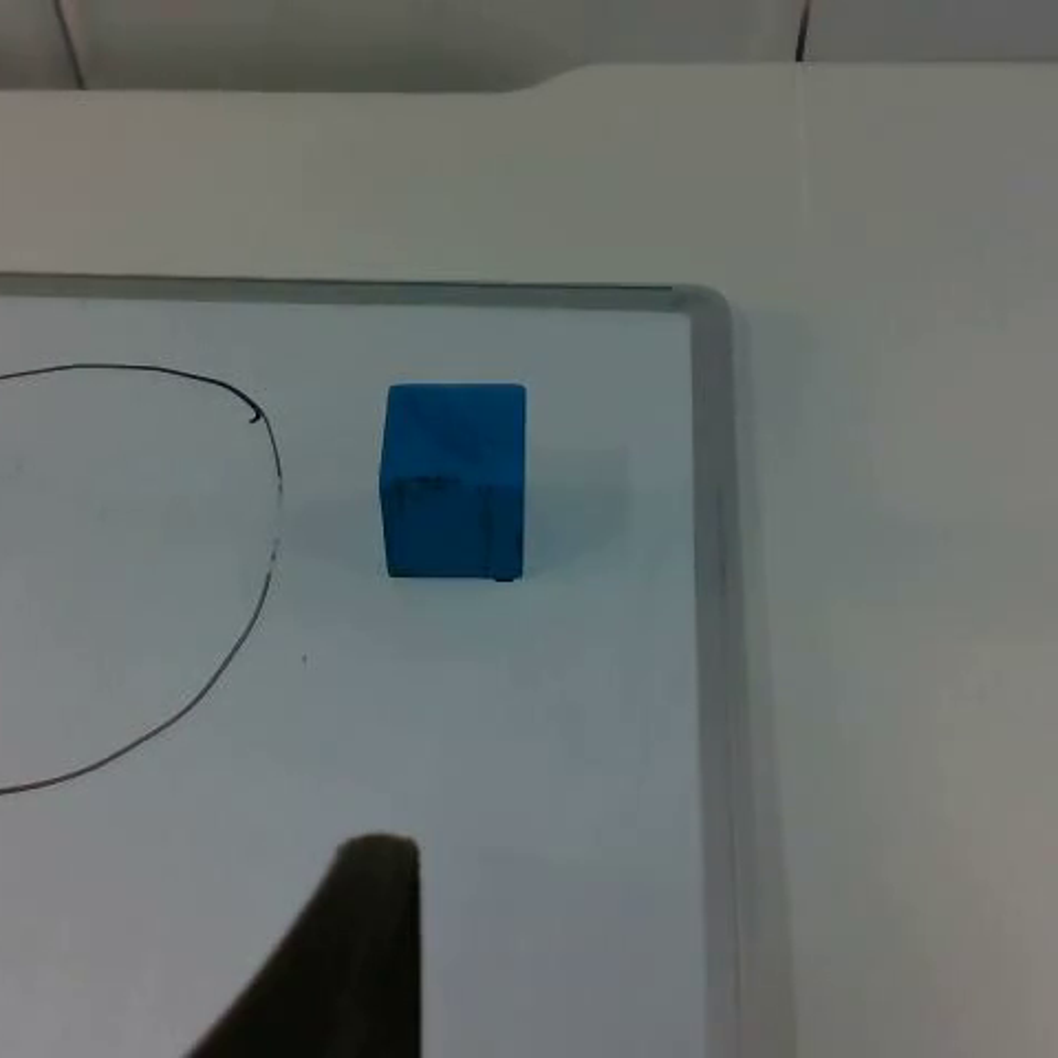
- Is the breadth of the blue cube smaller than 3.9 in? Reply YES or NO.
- YES.
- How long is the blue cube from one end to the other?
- 2.7 in.
